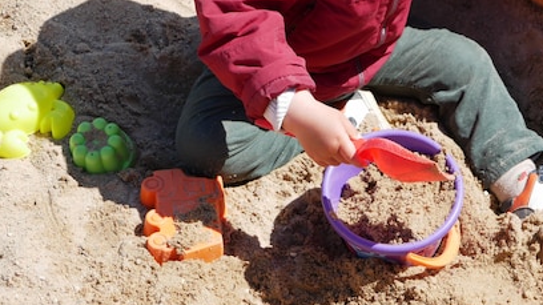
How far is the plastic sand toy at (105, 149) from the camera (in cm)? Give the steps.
Edges: (68, 145), (134, 145)
True span ≈ 12.6 cm
Span in pixels = 134 − 68 = 66 px
Focal length ≈ 1130 px
Depth = focal length × true span / span in pixels = 1130 × 12.6 / 66 = 215.7 cm
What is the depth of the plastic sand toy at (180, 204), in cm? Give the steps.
Edges: (179, 169), (179, 260)
True span ≈ 16.7 cm
Span in pixels = 260 − 169 = 91 px
Depth = focal length × true span / span in pixels = 1130 × 16.7 / 91 = 207.4 cm
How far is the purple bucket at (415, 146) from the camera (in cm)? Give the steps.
Edges: (321, 197), (464, 197)
True span ≈ 26.0 cm
Span in pixels = 464 − 321 = 143 px
Depth = focal length × true span / span in pixels = 1130 × 26.0 / 143 = 205.5 cm
